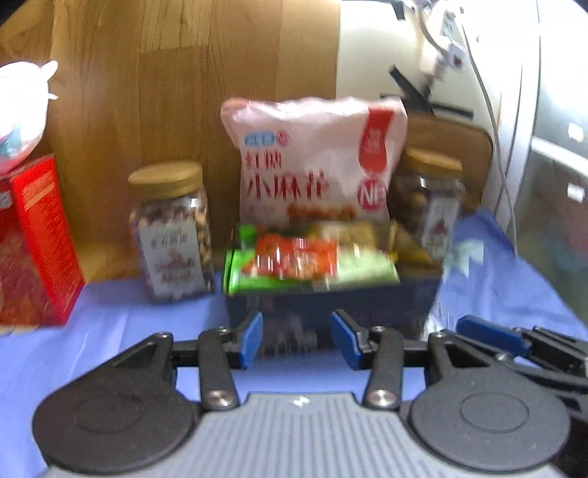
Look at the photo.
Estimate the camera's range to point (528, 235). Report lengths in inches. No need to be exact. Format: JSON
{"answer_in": 17}

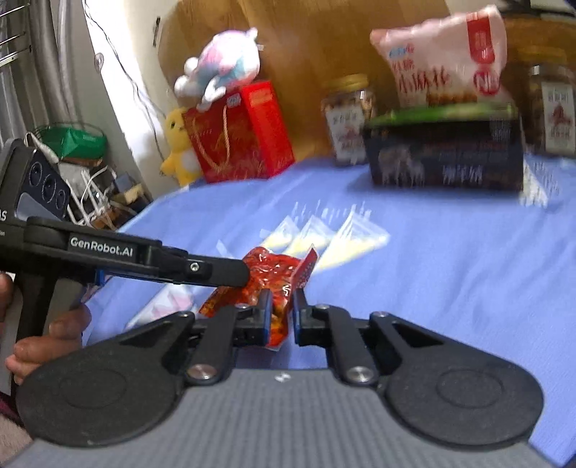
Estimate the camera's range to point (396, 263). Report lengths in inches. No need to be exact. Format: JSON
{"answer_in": 8}

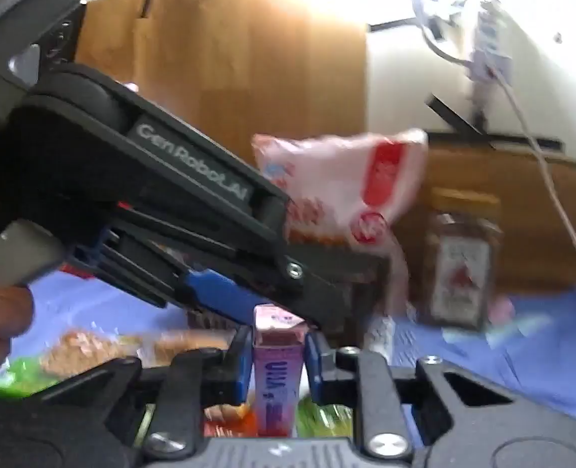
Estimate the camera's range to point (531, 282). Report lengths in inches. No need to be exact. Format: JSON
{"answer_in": 18}

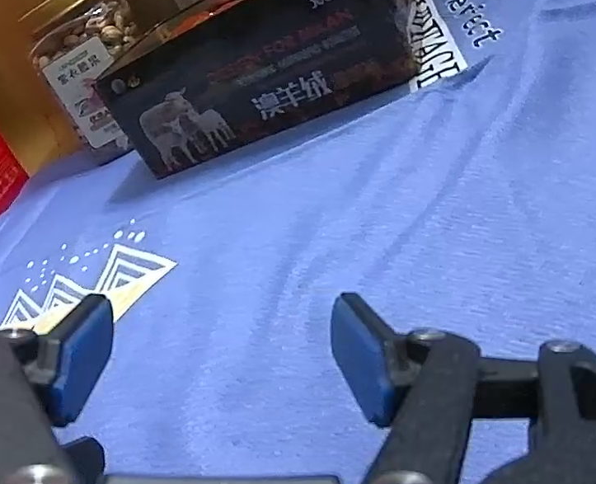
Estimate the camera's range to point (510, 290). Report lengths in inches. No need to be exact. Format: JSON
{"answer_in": 7}

